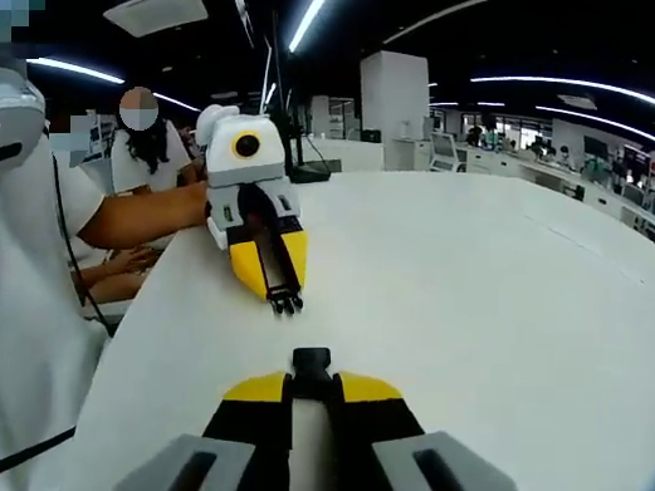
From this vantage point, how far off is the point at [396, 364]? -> 5.5in
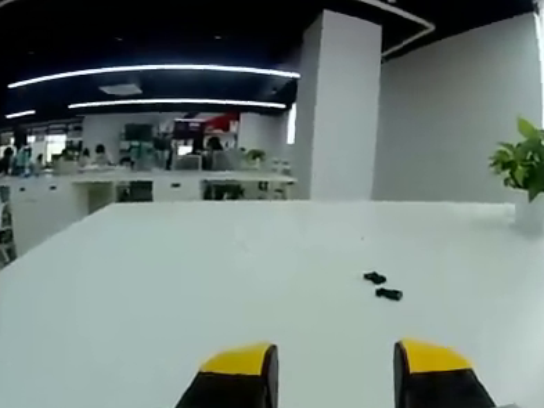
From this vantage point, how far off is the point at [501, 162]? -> 30.7in
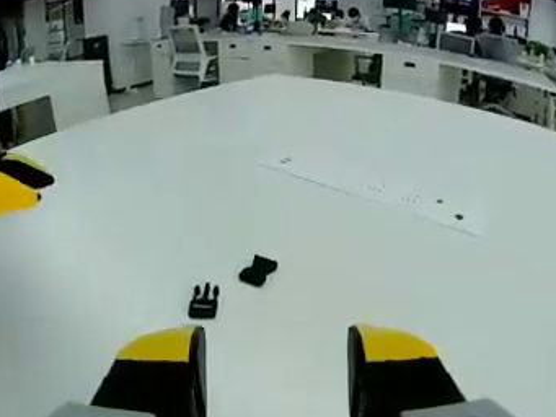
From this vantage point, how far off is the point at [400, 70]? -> 83.4in
